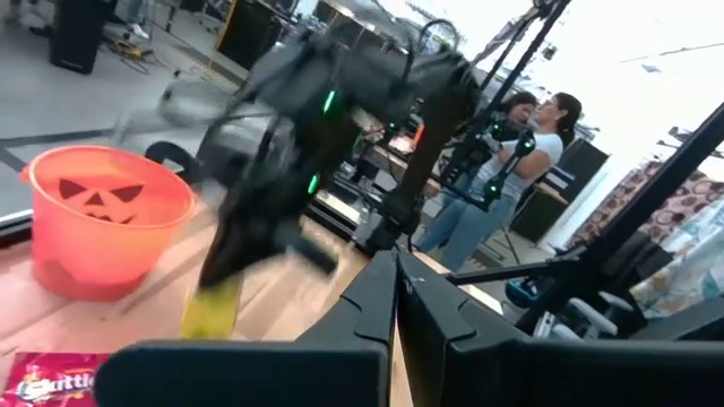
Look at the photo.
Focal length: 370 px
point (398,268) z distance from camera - 92 millimetres.
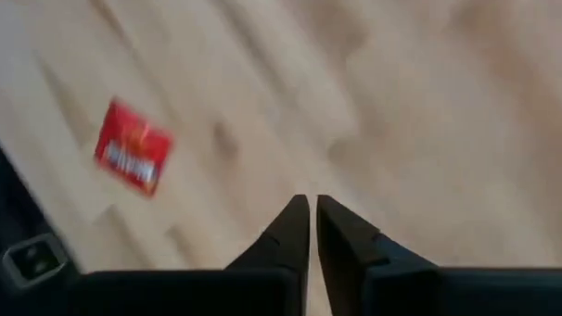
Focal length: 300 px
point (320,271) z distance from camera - 268 millimetres.
